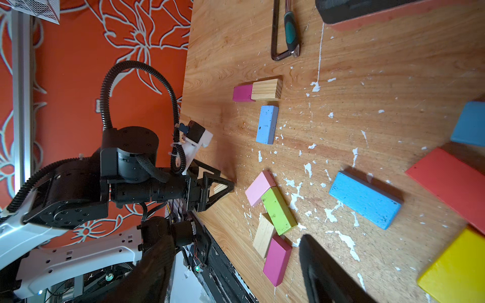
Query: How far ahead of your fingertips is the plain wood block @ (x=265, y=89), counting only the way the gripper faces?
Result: Approx. 245 millimeters.
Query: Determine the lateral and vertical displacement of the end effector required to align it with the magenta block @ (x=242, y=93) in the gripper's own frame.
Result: Shift 7 millimeters right and 27 millimeters up.
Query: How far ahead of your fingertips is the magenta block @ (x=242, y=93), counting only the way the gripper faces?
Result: Approx. 291 millimeters.
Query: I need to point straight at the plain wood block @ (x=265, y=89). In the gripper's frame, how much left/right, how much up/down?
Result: Shift 46 millimeters right and 41 millimeters up.
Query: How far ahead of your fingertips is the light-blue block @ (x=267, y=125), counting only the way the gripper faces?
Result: Approx. 211 millimeters.
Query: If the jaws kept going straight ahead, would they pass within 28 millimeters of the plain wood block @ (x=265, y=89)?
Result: no
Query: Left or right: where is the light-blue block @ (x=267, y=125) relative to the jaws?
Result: Right, no doubt.
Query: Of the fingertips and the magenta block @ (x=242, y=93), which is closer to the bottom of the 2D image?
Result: The fingertips are nearer the bottom of the 2D image than the magenta block @ (x=242, y=93).
